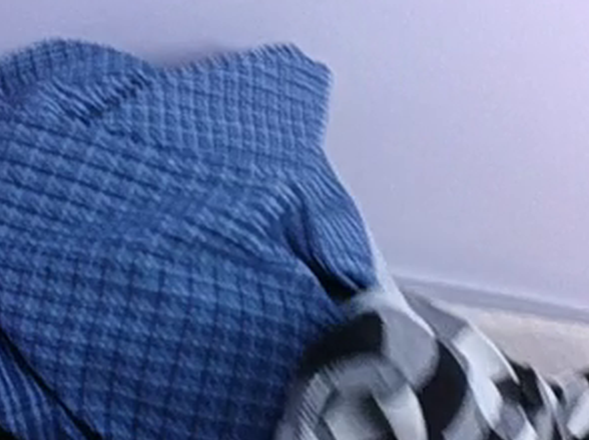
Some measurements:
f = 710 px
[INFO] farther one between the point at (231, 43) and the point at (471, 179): point at (471, 179)
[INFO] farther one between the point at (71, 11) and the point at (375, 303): point at (71, 11)
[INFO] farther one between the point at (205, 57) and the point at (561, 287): point at (561, 287)
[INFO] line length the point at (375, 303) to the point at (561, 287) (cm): 52.7
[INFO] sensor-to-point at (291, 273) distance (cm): 22.6
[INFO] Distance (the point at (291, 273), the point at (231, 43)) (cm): 22.6
